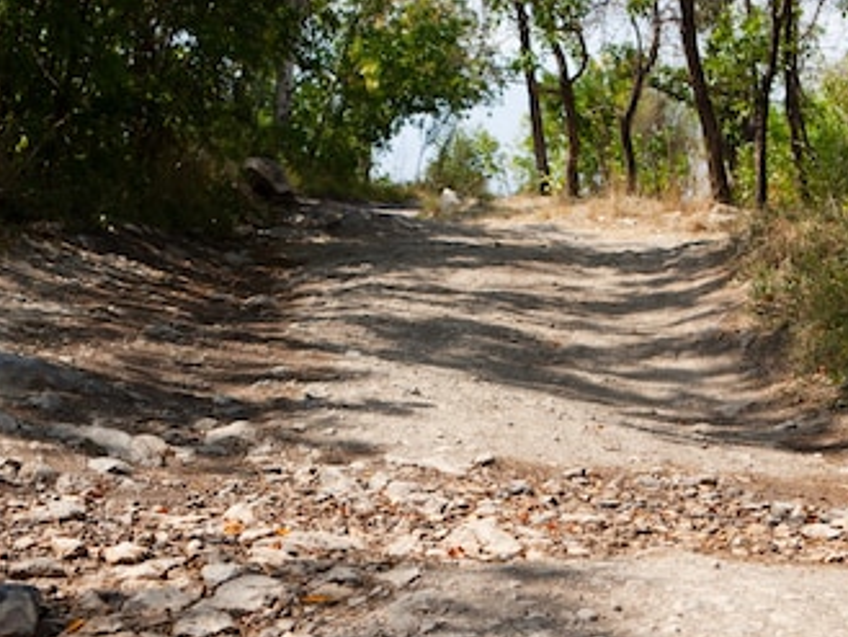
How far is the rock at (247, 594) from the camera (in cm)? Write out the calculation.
Edge pixels: (207, 601), (287, 588)
Actual span: about 21.1 cm
Apparent span = sqrt((287 - 207)^2 + (601 - 588)^2) = 81 px
Focal length: about 1350 px
Distance = focal length * actual span / apparent span = 1350 * 21.1 / 81 = 351.7 cm
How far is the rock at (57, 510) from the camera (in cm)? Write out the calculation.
Edge pixels: (28, 517), (86, 505)
Actual span: about 18.4 cm
Apparent span = sqrt((86 - 28)^2 + (517 - 505)^2) = 59 px
Distance = focal length * actual span / apparent span = 1350 * 18.4 / 59 = 421.0 cm
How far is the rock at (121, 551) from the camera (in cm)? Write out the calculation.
Edge pixels: (101, 554), (148, 552)
Actual span: about 13.6 cm
Apparent span = sqrt((148 - 101)^2 + (554 - 552)^2) = 47 px
Distance = focal length * actual span / apparent span = 1350 * 13.6 / 47 = 390.6 cm
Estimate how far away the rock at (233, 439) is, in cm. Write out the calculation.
Edge pixels: (201, 443), (258, 428)
Actual span: about 23.3 cm
Apparent span = sqrt((258 - 201)^2 + (443 - 428)^2) = 59 px
Distance = focal length * actual span / apparent span = 1350 * 23.3 / 59 = 533.1 cm
